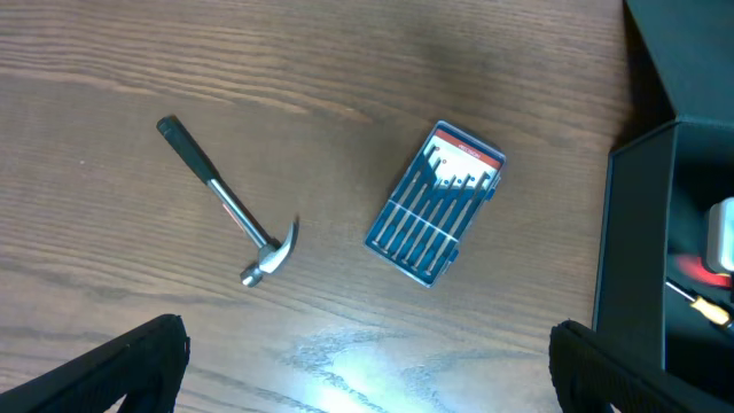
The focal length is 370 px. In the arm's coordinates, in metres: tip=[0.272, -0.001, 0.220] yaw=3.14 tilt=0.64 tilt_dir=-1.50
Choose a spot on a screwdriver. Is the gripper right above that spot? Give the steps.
Screwdriver: at (715, 313)
Where the gripper would land: (382, 293)
Gap right in the image ≈ 0.261 m
Gap up in the image ≈ -0.012 m
Image right, in the arm's axes = (cos(yaw), sin(yaw)) = (cos(3.14), sin(3.14)) = (-1.000, 0.002)
Image up, in the arm's axes = (-sin(yaw), cos(yaw)) = (-0.002, -1.000)
Move = gap right * image right + gap up * image up = 0.261 * (-1.000, 0.002) + (-0.012) * (-0.002, -1.000) = (-0.261, 0.013) m
Target = tip + move = (0.272, -0.001) + (-0.261, 0.013) = (0.011, 0.012) m
Length of the move = sqrt((-0.261)^2 + 0.013^2) = 0.261 m
Lined up (within 0.02 m)? 0.261 >= 0.02, so no
